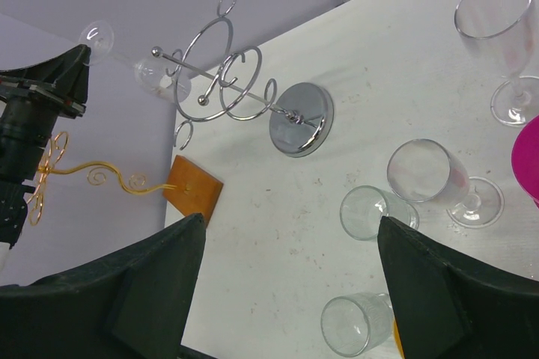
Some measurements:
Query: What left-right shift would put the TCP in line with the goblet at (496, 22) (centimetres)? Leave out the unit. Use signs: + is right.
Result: 16.9
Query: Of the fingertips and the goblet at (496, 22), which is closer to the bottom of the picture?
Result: the fingertips
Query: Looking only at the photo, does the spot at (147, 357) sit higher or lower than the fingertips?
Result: lower
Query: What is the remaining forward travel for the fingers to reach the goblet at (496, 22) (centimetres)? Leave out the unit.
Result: 18.8
